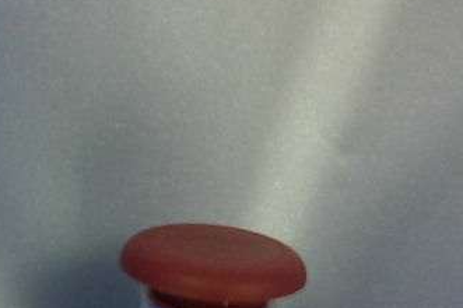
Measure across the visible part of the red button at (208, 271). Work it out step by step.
Physical span ~ 4.1 cm
Endpoints: (120, 260), (303, 283)
Span in the image = sqrt((303 - 120)**2 + (283 - 260)**2) = 184 px
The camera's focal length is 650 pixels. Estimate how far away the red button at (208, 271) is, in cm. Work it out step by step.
Depth = focal length * physical span / span in the image = 650 * 4.1 / 184 = 14.5 cm
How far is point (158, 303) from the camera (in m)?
0.142
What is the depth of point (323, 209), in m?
0.168
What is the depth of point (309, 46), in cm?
16.0
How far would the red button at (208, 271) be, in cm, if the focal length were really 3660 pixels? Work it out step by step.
Depth = focal length * physical span / span in the image = 3660 * 4.1 / 184 = 81.6 cm
